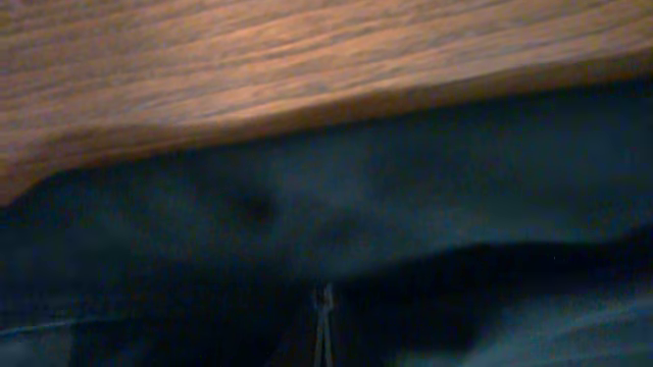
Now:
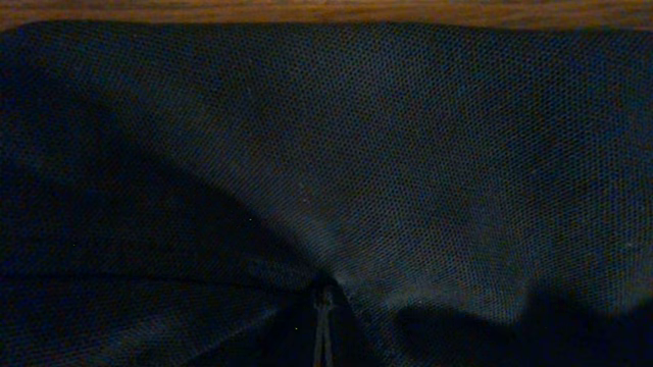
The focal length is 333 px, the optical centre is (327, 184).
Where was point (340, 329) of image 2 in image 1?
on the gripper
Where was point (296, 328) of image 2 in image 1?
on the gripper
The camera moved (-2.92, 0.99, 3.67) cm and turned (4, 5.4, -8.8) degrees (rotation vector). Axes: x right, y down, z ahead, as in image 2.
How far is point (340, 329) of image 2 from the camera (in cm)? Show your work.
In image 1: it moves with the camera, so can't triangulate
Depth ≈ 6.7 cm
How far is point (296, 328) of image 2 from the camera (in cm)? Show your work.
In image 1: it moves with the camera, so can't triangulate
Depth ≈ 6.8 cm
